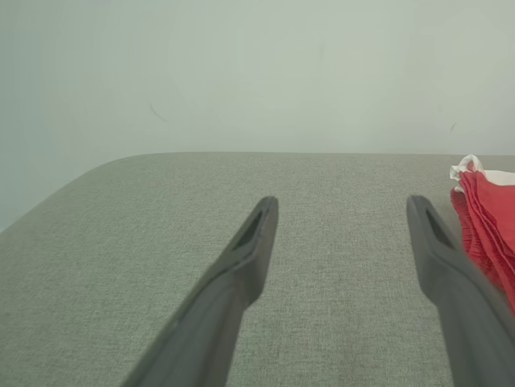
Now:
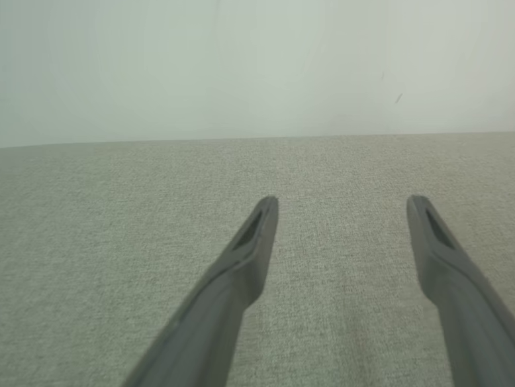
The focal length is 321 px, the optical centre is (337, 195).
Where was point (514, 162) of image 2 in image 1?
out of view
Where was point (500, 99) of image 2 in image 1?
out of view
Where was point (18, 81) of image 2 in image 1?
[177, 108]
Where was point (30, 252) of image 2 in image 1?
[228, 206]
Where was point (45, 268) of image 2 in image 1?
[240, 214]
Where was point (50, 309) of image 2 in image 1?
hidden
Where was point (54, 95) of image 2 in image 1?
[199, 118]
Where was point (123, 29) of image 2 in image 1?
[253, 74]
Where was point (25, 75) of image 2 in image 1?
[182, 104]
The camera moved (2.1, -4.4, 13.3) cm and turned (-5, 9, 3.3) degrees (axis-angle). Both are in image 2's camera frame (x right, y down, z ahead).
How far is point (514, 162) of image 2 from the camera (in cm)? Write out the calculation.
In image 1: out of view, so can't triangulate
Depth ≈ 33.4 cm
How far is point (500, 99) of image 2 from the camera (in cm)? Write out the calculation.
In image 1: out of view, so can't triangulate
Depth ≈ 58.4 cm
